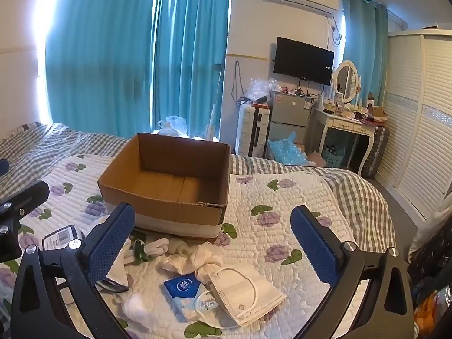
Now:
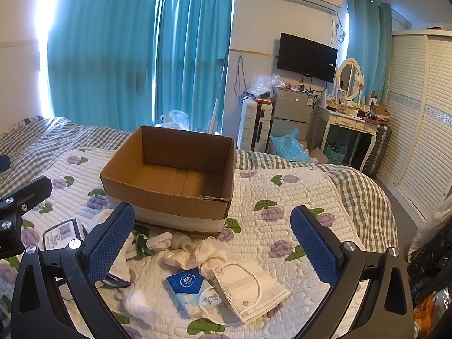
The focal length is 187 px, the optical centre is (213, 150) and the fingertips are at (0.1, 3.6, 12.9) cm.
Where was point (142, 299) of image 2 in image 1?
[140, 303]
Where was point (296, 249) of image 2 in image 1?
[292, 254]
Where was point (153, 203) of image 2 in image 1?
[150, 210]
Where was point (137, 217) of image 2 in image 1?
[136, 221]
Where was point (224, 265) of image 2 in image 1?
[220, 269]
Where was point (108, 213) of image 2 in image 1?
[107, 217]
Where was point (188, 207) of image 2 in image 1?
[185, 213]
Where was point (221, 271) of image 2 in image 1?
[217, 275]
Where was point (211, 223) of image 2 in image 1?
[207, 228]
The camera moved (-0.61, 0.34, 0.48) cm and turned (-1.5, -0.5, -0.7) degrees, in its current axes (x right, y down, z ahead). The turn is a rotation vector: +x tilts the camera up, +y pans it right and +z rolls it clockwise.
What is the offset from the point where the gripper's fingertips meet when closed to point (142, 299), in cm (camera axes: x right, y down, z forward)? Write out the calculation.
Match in image 1: (140, 303)
Lens distortion: too large to triangulate
Depth by eye ≈ 18.7 cm
Right of the camera ≈ -10.1 cm
Down from the camera ≈ 21.0 cm
From the fingertips = (right, down, depth) − fingertips = (-10.1, 21.0, 18.7) − (0.1, 3.6, 12.9) = (-10.2, 17.4, 5.8) cm
Would closing now pinch that exact spot? no
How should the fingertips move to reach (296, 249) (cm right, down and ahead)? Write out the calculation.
Match in image 1: (292, 254)
Lens distortion: too large to triangulate
Depth by eye ≈ 28.1 cm
Right of the camera ≈ 15.0 cm
Down from the camera ≈ 18.0 cm
From the fingertips = (right, down, depth) − fingertips = (15.0, 18.0, 28.1) − (0.1, 3.6, 12.9) = (14.9, 14.4, 15.2) cm
Would closing now pinch that exact spot? no
